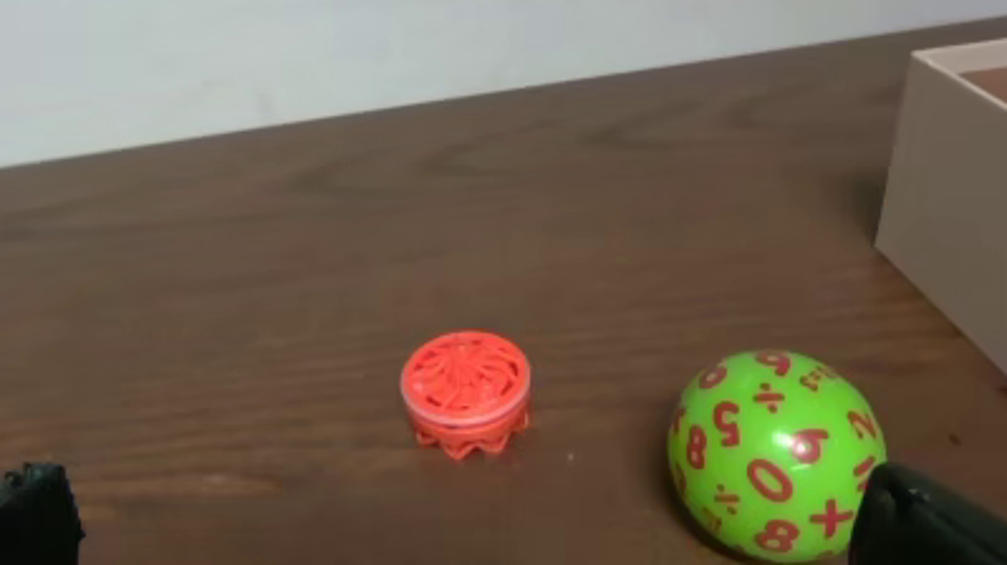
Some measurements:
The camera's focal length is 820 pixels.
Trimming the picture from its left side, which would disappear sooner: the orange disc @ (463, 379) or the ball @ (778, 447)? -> the orange disc
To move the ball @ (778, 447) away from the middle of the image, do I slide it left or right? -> right
